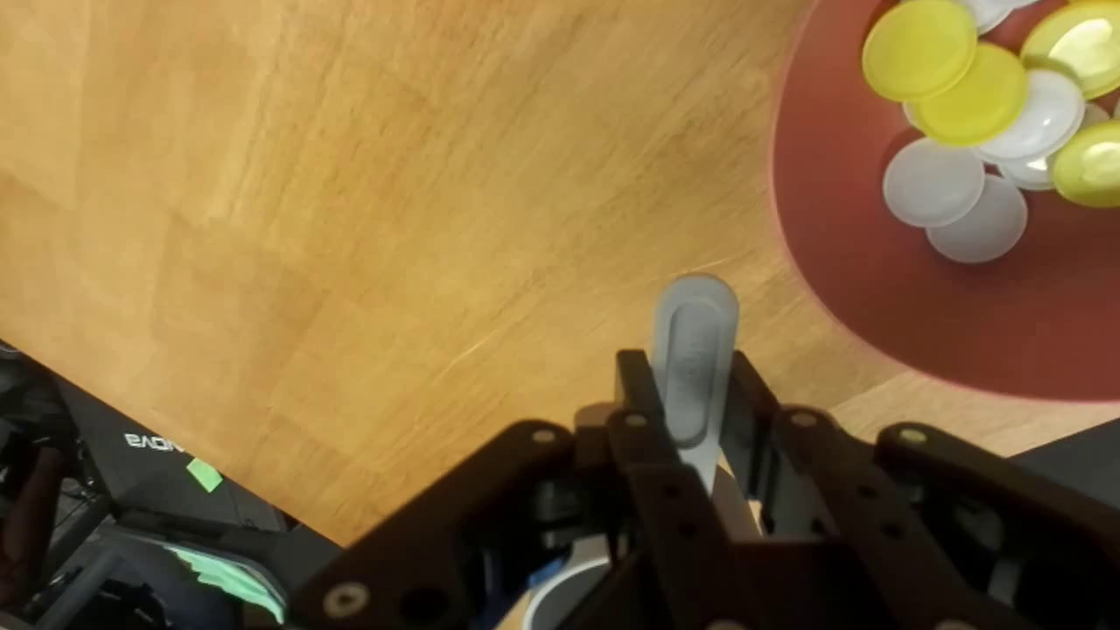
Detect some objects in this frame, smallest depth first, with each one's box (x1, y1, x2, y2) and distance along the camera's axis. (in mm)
- yellow plastic disc: [862, 0, 977, 102], 195 mm
- white plastic disc: [975, 69, 1085, 164], 195 mm
- yellow plastic disc: [913, 43, 1029, 146], 196 mm
- red bowl: [772, 0, 1120, 401], 211 mm
- white plastic disc: [998, 102, 1110, 192], 213 mm
- white plastic disc: [883, 138, 984, 228], 219 mm
- white plastic disc: [927, 175, 1028, 264], 222 mm

